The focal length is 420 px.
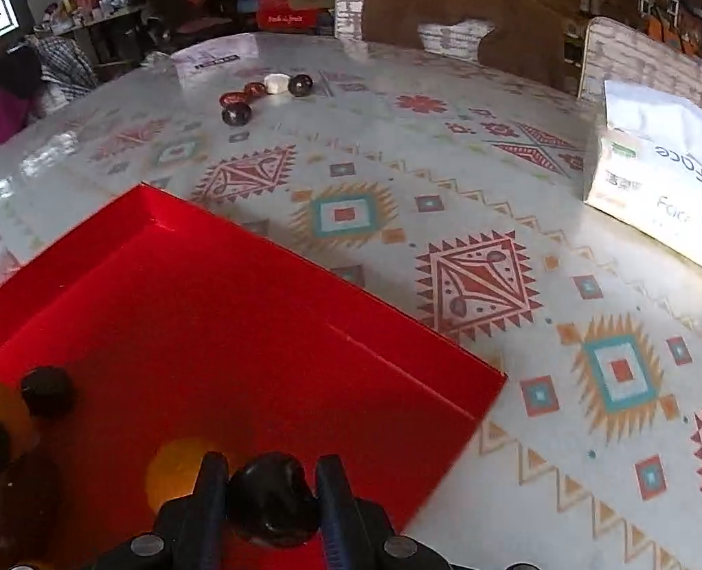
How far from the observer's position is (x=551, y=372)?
0.595ft

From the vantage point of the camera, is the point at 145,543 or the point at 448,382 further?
the point at 448,382

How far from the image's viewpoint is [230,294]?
0.21 metres

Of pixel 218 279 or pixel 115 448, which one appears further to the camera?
pixel 218 279

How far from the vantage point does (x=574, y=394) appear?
173 mm

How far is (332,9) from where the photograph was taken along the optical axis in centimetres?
220.7

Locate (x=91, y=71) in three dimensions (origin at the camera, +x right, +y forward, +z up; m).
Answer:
(-0.636, 0.864, 0.606)

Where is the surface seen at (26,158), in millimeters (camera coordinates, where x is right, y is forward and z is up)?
(-391, 400, 183)

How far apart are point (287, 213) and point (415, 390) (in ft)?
0.47

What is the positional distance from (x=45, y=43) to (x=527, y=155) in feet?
3.63

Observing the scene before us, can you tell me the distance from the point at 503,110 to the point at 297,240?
0.988 feet

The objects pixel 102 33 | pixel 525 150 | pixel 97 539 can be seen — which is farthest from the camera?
pixel 102 33

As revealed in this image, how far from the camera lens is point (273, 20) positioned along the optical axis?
229.5 centimetres

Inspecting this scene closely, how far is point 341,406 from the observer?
0.542 feet

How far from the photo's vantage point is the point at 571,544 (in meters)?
0.12

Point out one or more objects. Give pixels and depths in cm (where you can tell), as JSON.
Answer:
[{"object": "tissue pack", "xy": [671, 185]}, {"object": "orange", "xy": [174, 465], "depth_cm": 11.8}, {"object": "table", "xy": [480, 172], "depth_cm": 30.4}, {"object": "red box", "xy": [205, 308], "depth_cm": 20.2}, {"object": "dark glossy fruit", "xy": [273, 499], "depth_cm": 9.6}]

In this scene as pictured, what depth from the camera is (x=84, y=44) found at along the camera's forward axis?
3024 mm

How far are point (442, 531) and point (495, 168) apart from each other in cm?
26.4
